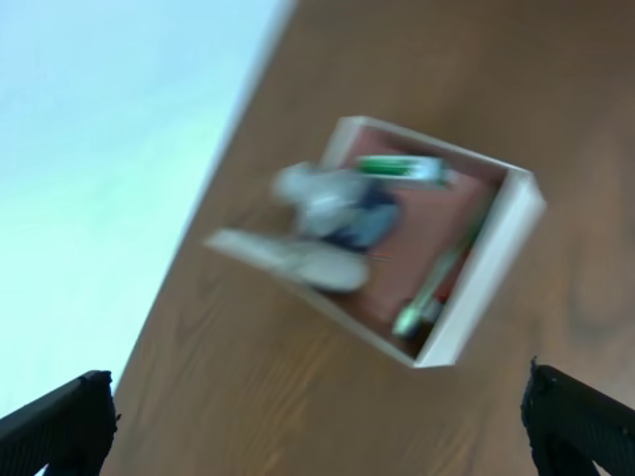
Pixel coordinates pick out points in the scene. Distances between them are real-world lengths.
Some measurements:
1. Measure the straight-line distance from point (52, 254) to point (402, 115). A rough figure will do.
around 50 cm
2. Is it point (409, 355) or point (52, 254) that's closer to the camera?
point (409, 355)
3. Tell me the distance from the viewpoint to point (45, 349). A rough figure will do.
around 62 cm
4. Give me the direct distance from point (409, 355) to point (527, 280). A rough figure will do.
around 14 cm
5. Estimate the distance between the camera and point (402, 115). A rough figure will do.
around 54 cm
